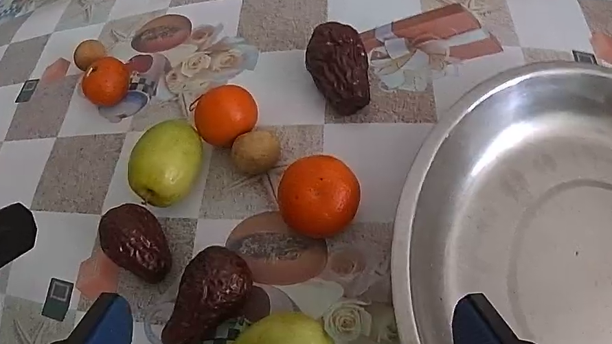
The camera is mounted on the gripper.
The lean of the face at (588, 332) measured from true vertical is 90 deg.
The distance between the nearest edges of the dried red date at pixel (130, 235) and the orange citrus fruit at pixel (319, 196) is 63 millimetres.
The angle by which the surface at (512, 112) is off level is 57 deg.
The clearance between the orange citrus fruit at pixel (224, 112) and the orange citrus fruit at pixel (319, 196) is 45 millimetres.
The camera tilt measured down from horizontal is 60 deg.
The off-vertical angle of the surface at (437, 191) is 31 deg.
